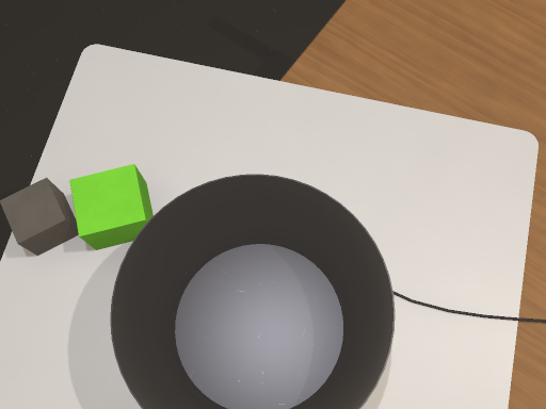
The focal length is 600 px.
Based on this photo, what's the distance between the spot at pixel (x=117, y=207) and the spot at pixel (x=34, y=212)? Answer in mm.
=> 84
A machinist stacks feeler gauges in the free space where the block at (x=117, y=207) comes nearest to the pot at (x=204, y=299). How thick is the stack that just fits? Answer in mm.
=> 39
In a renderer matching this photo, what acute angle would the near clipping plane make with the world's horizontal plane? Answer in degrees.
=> 18
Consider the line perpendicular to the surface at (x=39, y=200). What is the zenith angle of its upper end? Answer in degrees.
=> 0
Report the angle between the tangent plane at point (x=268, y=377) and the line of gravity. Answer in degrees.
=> 90
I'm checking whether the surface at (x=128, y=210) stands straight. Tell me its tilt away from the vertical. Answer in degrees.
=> 90
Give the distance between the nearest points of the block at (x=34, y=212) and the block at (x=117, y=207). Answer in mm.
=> 11
